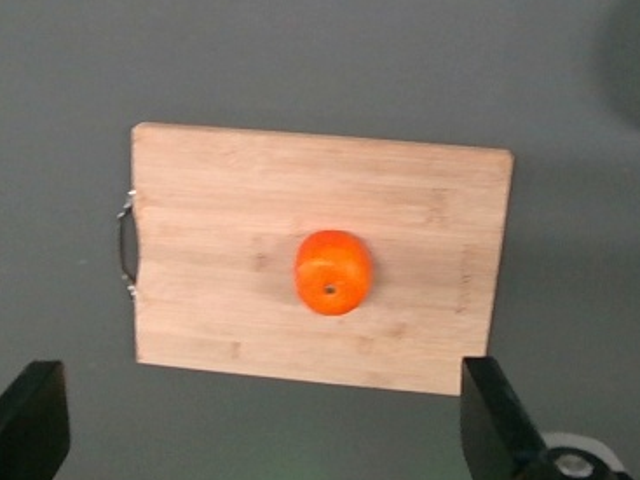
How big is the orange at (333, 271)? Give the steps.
Physical size: about 7.1 cm
Edge pixels: (333, 231), (333, 315)
Apparent size = 315 - 231 = 84 px
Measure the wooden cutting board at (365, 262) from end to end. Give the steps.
Physical size: about 32.6 cm
Edge pixels: (140, 245), (496, 273)
Apparent size = sqrt((496 - 140)^2 + (273 - 245)^2) = 357 px
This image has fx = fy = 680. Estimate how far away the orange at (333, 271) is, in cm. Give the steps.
Depth = focal length * physical size / apparent size = 680 * 7.1 / 84 = 57.5 cm
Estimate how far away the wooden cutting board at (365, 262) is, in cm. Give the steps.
Depth = focal length * physical size / apparent size = 680 * 32.6 / 357 = 62.1 cm
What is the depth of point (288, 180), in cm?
60.0
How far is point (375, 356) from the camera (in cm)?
63.6
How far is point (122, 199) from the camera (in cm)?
63.0
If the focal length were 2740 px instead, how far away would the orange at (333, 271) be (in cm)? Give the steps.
Depth = focal length * physical size / apparent size = 2740 * 7.1 / 84 = 231.6 cm
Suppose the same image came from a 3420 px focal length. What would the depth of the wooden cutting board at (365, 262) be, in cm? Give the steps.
Depth = focal length * physical size / apparent size = 3420 * 32.6 / 357 = 312.3 cm
